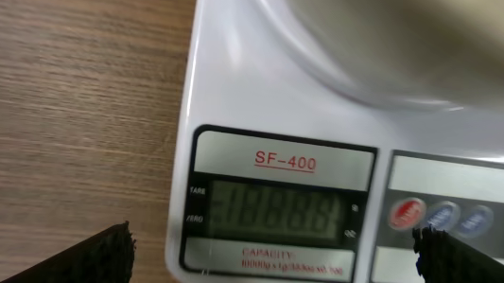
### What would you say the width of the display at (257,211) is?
Something like 2.0 cm.

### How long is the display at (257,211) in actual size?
Roughly 5.0 cm at its longest.

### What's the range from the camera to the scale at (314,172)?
The scale at (314,172) sits about 11.3 cm away.

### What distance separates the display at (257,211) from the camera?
The depth is 11.3 cm.

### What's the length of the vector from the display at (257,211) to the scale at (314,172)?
Roughly 2.5 cm.

